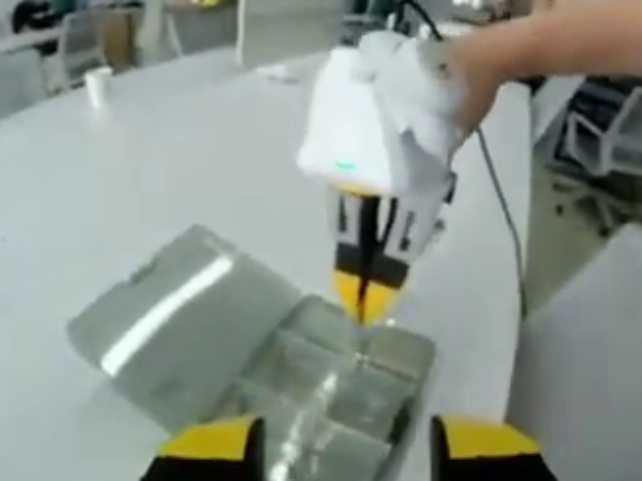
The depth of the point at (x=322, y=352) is 302 mm.
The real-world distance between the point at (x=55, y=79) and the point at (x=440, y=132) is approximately 2949 mm.
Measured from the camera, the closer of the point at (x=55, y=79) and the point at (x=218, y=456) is the point at (x=218, y=456).
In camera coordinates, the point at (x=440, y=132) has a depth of 159 mm.
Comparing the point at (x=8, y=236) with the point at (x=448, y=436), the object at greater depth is the point at (x=8, y=236).
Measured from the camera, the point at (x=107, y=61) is 2746 mm away.
